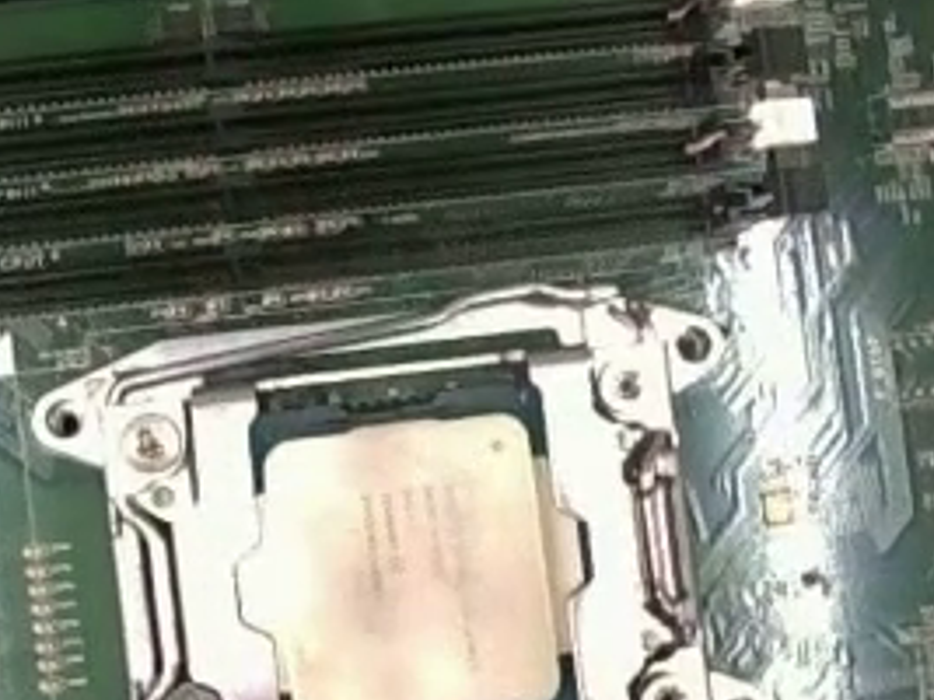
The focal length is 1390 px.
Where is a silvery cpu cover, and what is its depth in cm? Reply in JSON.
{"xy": [187, 558], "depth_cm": 19.7}
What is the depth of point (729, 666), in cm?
20.9
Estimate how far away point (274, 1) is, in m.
0.207
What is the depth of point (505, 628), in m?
0.198
